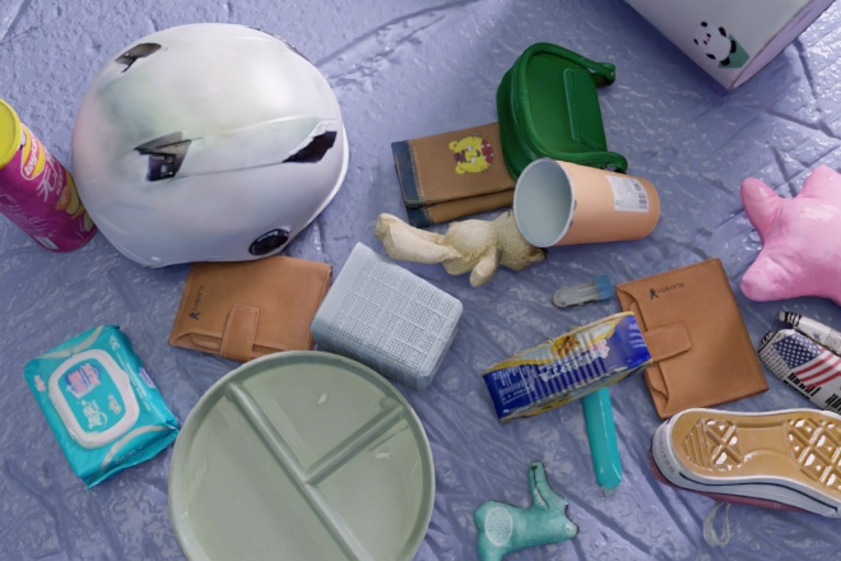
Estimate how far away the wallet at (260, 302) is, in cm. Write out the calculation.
Edges: (178, 307), (318, 307)
Physical size ≈ 13.0 cm
Apparent size = 318 − 178 = 140 px
Focal length ≈ 1170 px
Distance = focal length × physical size / apparent size = 1170 × 13.0 / 140 = 108.6 cm
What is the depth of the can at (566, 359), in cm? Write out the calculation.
Edges: (491, 400), (643, 334)
Physical size ≈ 14.5 cm
Apparent size = √((643 − 491)² + (400 − 334)²) = 166 px
Distance = focal length × physical size / apparent size = 1170 × 14.5 / 166 = 102.2 cm
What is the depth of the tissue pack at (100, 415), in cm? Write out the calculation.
Edges: (69, 339), (137, 465)
Physical size ≈ 12.8 cm
Apparent size = √((137 − 69)² + (465 − 339)²) = 143 px
Distance = focal length × physical size / apparent size = 1170 × 12.8 / 143 = 104.7 cm
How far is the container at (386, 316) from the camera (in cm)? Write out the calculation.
Edges: (328, 290), (447, 349)
Physical size ≈ 11.9 cm
Apparent size = √((447 − 328)² + (349 − 290)²) = 133 px
Distance = focal length × physical size / apparent size = 1170 × 11.9 / 133 = 104.7 cm
